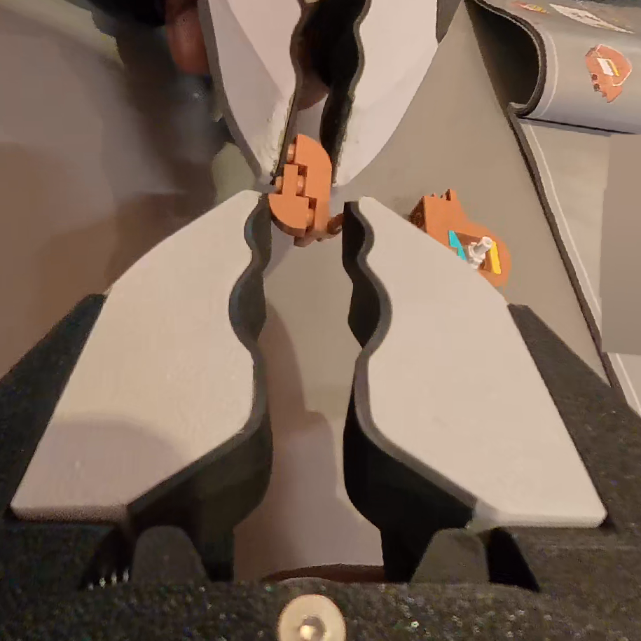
Distance, point (520, 87) to point (215, 263)?
A. 492 millimeters
B. 290 millimeters
Answer:
B. 290 millimeters
How far from the camera would you say point (520, 87) is?
A. 321 millimeters
B. 655 millimeters
Answer:
A. 321 millimeters
Nearer to camera: point (286, 383), or point (188, 368)?
A. point (188, 368)
B. point (286, 383)
Answer:
A. point (188, 368)
Point (431, 382) — depth?
A. 289 millimeters
B. 44 millimeters
C. 82 millimeters
D. 154 millimeters
Answer:
C. 82 millimeters
What is the depth value of point (215, 263)?
A. 101 millimeters
B. 53 millimeters
Answer:
A. 101 millimeters
Please estimate how far point (31, 151) lies from point (188, 368).
A. 383 millimeters
B. 261 millimeters
C. 564 millimeters
D. 177 millimeters
Answer:
D. 177 millimeters
